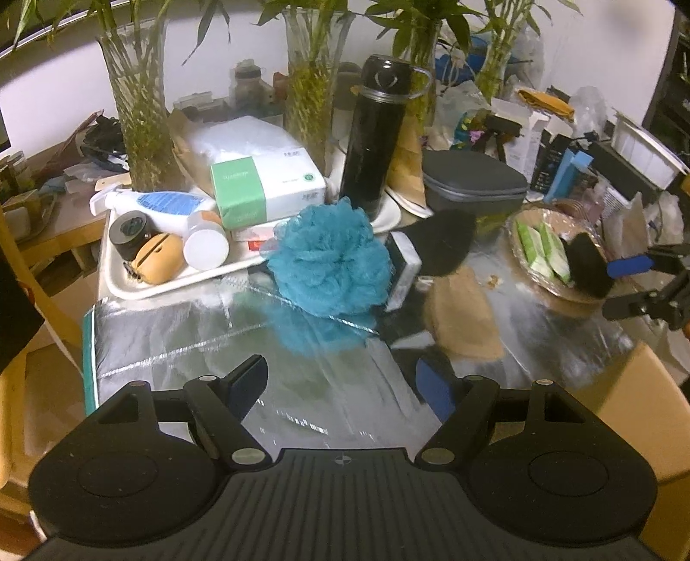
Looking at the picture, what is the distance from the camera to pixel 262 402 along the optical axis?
286 millimetres

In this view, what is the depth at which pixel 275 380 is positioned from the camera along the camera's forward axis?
0.30 metres

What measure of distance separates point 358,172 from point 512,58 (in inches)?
41.41

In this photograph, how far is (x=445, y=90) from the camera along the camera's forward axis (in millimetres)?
629

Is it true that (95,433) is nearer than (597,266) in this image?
Yes

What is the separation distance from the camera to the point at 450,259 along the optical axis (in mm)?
357

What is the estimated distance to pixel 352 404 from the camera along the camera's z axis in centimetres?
29.9

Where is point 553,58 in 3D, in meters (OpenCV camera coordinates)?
(0.930, -1.010, 0.898)

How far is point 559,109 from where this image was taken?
62.8 cm

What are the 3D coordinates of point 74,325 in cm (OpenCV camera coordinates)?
(-65.1, 9.2, 57.2)

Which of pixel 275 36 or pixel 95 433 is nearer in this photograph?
pixel 95 433

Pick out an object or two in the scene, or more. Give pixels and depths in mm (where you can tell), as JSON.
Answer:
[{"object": "woven basket", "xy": [524, 255], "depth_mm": 460}, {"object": "teal mesh bath pouf", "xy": [332, 259]}, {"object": "tall black flask", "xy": [375, 134], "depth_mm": 372}, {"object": "tan cloth drawstring pouch", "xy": [466, 315], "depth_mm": 371}, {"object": "black foam block", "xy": [444, 242], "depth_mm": 342}, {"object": "small silver-edged box", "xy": [403, 276], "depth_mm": 343}]

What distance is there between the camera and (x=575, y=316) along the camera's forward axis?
16.38 inches

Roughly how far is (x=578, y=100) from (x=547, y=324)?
80.6 cm

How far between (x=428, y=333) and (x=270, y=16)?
0.54m

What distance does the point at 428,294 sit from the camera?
39.7 centimetres

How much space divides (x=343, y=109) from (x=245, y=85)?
265 mm

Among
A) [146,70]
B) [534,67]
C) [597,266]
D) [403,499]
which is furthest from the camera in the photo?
[534,67]
